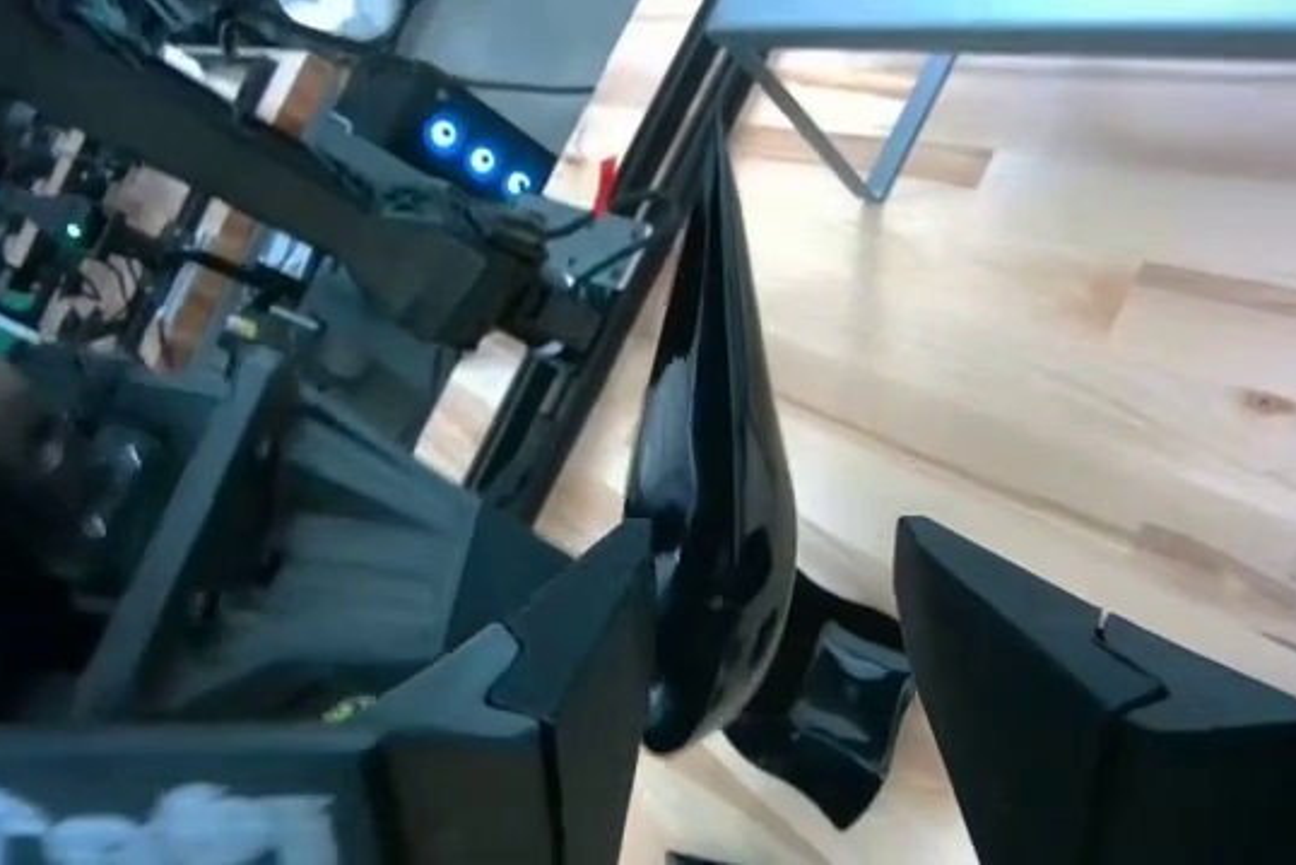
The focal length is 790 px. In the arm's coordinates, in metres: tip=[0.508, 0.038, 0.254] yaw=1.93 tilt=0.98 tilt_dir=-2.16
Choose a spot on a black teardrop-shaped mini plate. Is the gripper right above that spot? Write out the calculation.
Black teardrop-shaped mini plate: at (711, 480)
Spot straight below the gripper: (1199, 673)
Gap right in the image ≈ -0.011 m
Gap up in the image ≈ 0.011 m
Image right, in the arm's axes = (cos(yaw), sin(yaw)) = (cos(1.93), sin(1.93)) = (-0.352, 0.936)
Image up, in the arm's axes = (-sin(yaw), cos(yaw)) = (-0.936, -0.352)
Move = gap right × image right + gap up × image up = -0.011 × (-0.352, 0.936) + 0.011 × (-0.936, -0.352) = (-0.006, -0.014) m
Goal = tip + move = (0.508, 0.038) + (-0.006, -0.014) = (0.502, 0.024) m
Length of the move = √((-0.006)² + (-0.014)²) = 0.015 m
Lined up (within 0.02 m)? 0.015 < 0.02, so yes
